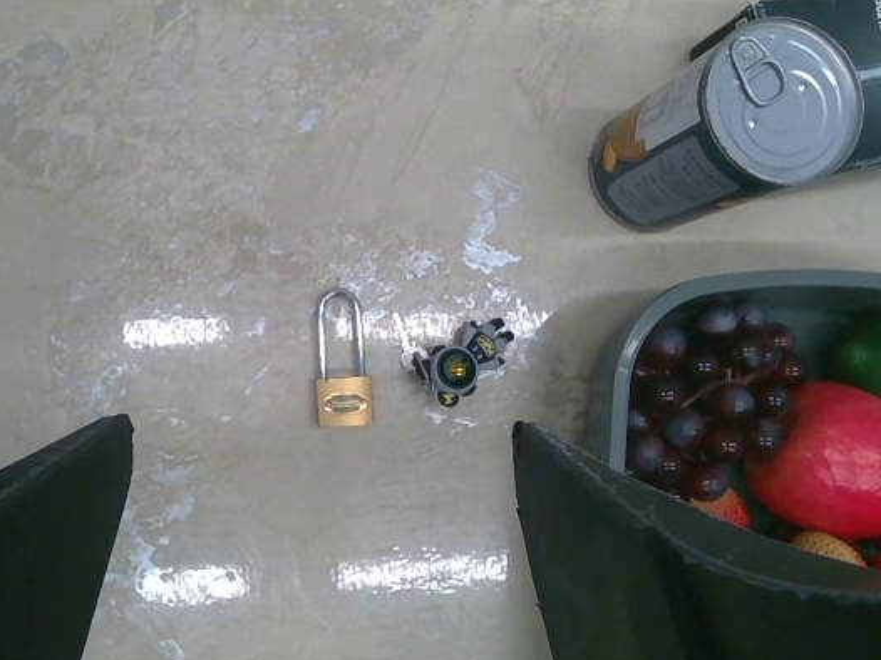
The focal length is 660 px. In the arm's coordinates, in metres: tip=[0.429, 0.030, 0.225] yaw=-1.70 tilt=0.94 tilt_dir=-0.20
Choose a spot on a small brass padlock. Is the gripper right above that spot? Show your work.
Small brass padlock: at (342, 399)
Going straight down, the gripper lands at: (301, 406)
Offset right in the picture ≈ 0.022 m
Offset up in the picture ≈ 0.004 m
Picture right, in the arm's axes = (cos(yaw), sin(yaw)) = (cos(-1.70), sin(-1.70)) = (-0.129, -0.992)
Picture up, in the arm's axes = (-sin(yaw), cos(yaw)) = (0.992, -0.129)
Move = offset right × picture right + offset up × picture up = 0.022 × (-0.129, -0.992) + 0.004 × (0.992, -0.129) = (0.001, -0.022) m
Goal = tip + move = (0.429, 0.030) + (0.001, -0.022) = (0.430, 0.008) m
Distance to move = √(0.001² + (-0.022)²) = 0.022 m
Lined up (within 0.02 m)? 0.022 ≥ 0.02, so no
